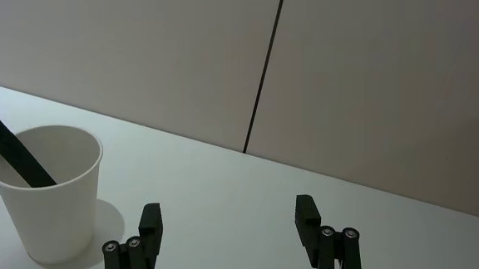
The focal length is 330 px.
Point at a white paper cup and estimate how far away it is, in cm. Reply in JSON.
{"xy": [53, 217], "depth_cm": 26.8}
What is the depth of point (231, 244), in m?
0.368
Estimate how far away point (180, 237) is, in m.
0.365
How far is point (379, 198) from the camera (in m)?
0.469
